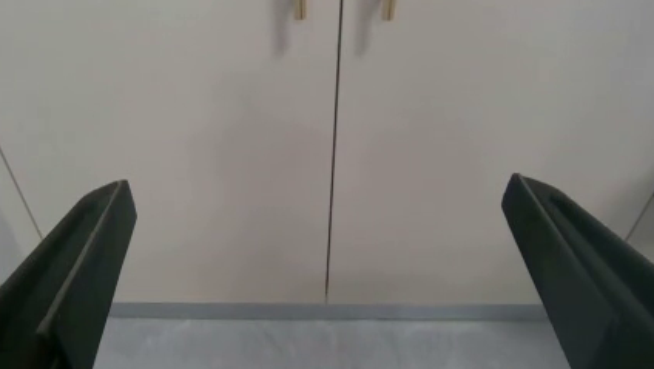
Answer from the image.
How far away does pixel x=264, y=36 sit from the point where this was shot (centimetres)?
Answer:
Approx. 53.2 cm.
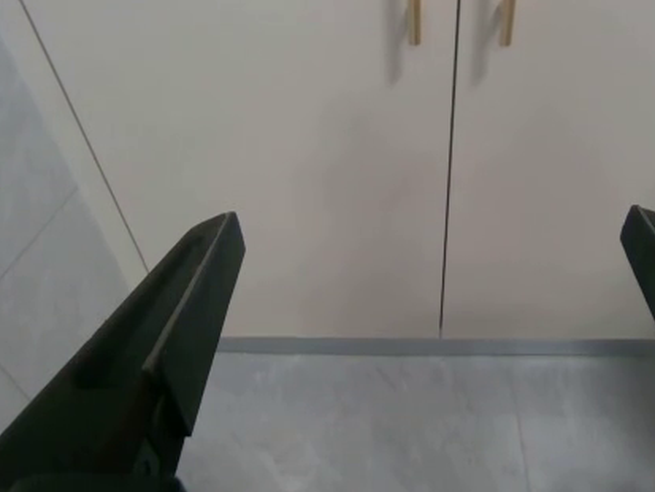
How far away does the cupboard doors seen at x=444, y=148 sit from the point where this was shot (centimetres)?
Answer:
Approx. 57.6 cm.
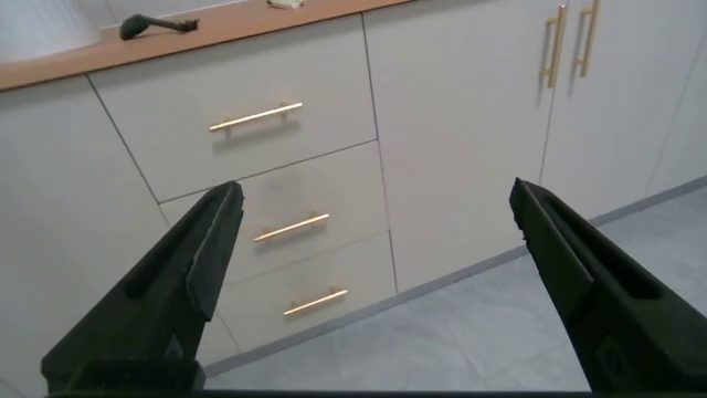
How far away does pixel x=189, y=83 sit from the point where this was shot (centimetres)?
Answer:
Approx. 54.6 cm.
